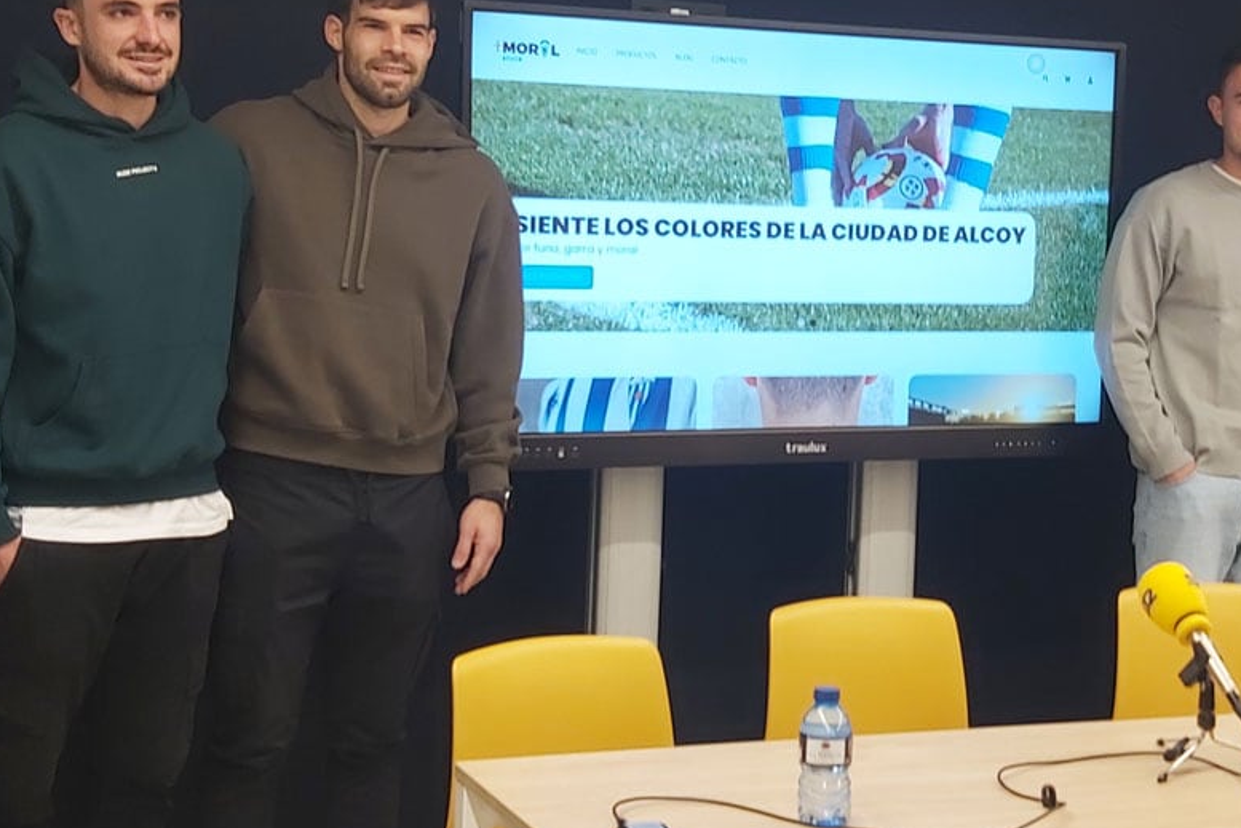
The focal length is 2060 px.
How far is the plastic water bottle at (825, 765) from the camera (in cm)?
253.5
